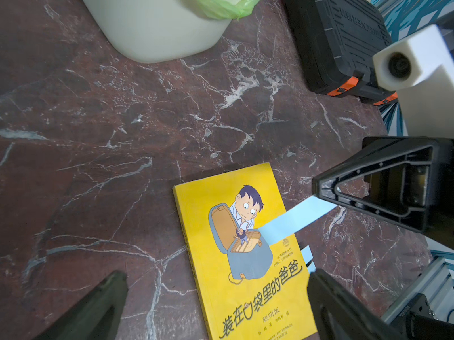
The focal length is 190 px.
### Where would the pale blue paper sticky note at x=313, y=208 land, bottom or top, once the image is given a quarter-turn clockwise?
bottom

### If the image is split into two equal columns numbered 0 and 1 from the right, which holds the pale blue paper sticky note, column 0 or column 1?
column 0

